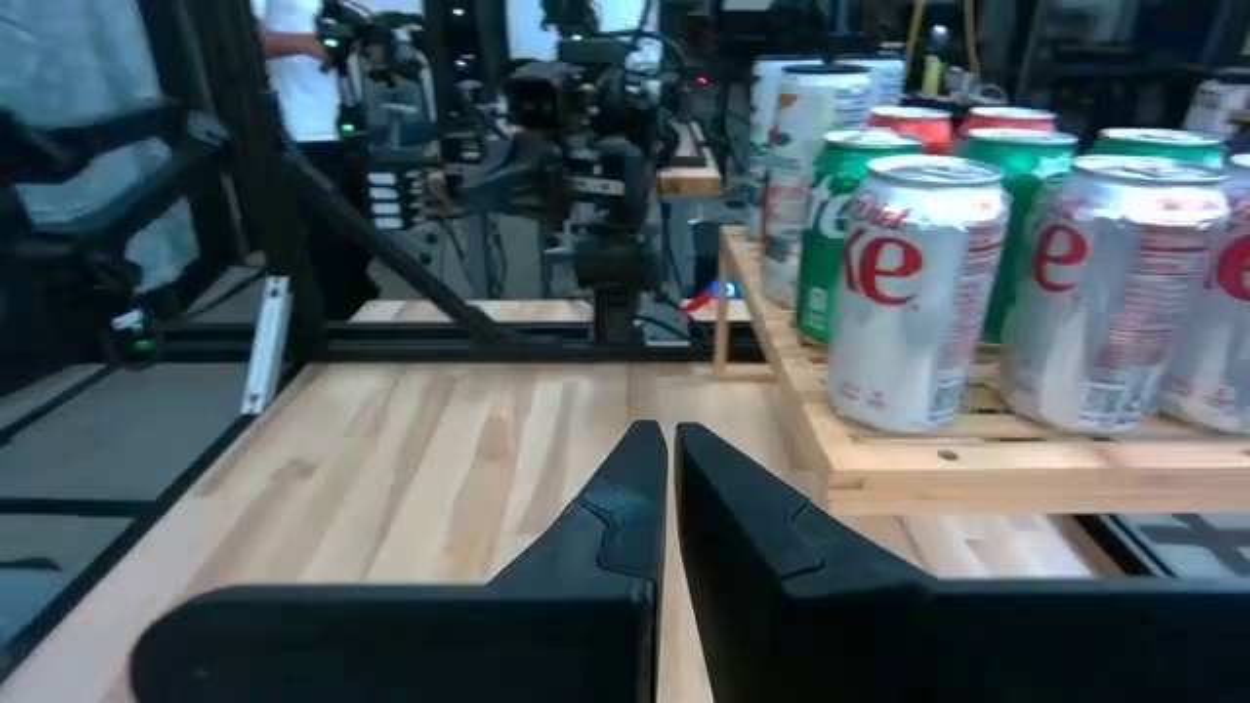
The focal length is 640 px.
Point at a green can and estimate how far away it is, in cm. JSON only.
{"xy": [852, 145], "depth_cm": 33.2}
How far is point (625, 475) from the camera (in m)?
0.083
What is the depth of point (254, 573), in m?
0.451
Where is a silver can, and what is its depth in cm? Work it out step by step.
Position in the image: (823, 96)
Edges: (786, 305), (830, 65)
Apparent size = sqrt((830 - 786)^2 + (305 - 65)^2) = 244 px
Real size ≈ 15.5 cm
Depth = focal length * real size / apparent size = 640 * 15.5 / 244 = 40.7 cm
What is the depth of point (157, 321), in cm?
78.2
